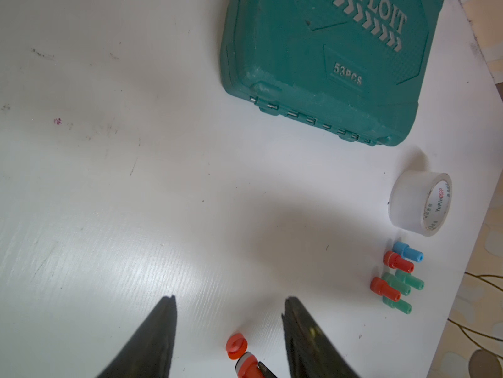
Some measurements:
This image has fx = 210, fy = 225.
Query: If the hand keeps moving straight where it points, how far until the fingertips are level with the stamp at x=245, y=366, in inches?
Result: 2.3 in.
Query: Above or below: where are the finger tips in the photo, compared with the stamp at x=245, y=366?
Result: Above.
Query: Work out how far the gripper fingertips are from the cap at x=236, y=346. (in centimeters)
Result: 20.6 cm.
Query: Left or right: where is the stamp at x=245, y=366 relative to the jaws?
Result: Right.
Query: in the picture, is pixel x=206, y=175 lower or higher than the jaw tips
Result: Higher.
